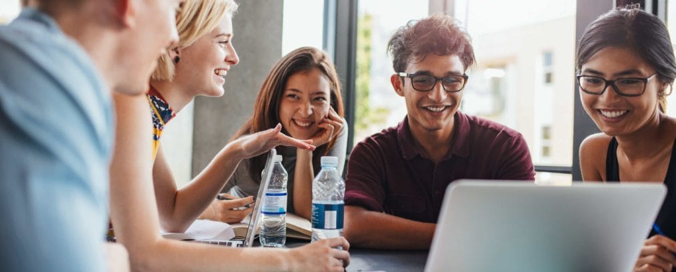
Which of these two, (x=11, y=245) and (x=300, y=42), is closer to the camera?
(x=11, y=245)

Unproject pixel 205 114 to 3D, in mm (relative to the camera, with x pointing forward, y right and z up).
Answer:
(3764, -916, 150)

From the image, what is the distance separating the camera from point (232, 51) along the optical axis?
1.74m

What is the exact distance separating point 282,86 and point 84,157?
1897 mm

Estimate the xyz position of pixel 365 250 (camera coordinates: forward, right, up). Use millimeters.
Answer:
(1539, 76, -324)

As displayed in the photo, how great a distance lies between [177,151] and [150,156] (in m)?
2.57

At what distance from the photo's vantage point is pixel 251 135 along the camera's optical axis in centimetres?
163

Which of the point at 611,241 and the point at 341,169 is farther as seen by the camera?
the point at 341,169

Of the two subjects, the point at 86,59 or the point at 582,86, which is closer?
the point at 86,59

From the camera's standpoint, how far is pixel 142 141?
105 cm

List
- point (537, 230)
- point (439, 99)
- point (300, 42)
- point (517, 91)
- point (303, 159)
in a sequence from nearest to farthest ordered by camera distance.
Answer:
point (537, 230) < point (439, 99) < point (303, 159) < point (300, 42) < point (517, 91)

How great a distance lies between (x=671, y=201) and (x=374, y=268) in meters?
0.80

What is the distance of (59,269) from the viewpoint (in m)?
0.47

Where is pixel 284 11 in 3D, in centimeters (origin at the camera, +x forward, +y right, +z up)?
(374, -37, 86)

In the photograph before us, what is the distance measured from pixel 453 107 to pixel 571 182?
0.96 m

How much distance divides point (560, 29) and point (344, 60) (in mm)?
12211

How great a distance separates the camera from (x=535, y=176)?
195 cm

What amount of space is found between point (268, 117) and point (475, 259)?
1.60 meters

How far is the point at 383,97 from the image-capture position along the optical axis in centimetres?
595

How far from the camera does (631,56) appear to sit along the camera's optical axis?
60.9 inches

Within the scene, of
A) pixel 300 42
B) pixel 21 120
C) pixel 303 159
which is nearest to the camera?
pixel 21 120

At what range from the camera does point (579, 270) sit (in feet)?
3.17

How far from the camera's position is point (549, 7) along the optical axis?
3863 mm
